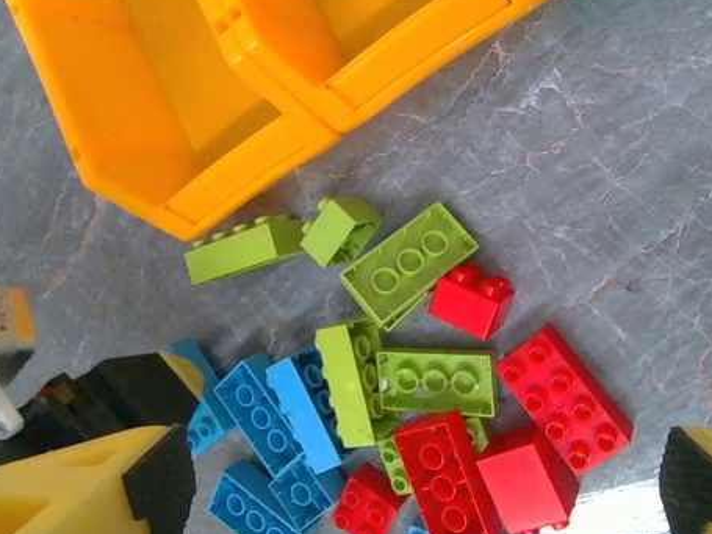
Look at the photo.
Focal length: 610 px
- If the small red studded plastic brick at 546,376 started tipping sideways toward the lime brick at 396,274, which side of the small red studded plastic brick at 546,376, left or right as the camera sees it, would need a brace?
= left
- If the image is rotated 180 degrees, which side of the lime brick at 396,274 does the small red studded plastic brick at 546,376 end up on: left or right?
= left
